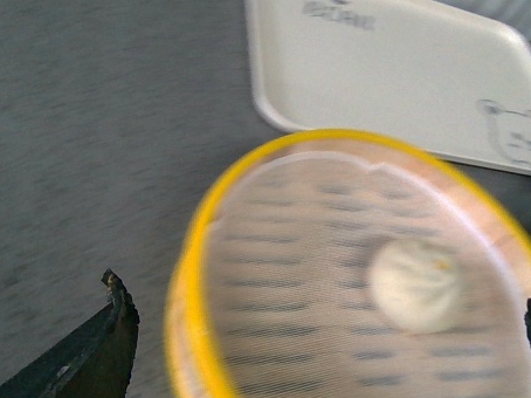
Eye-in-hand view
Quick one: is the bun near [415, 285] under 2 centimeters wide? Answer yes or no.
No
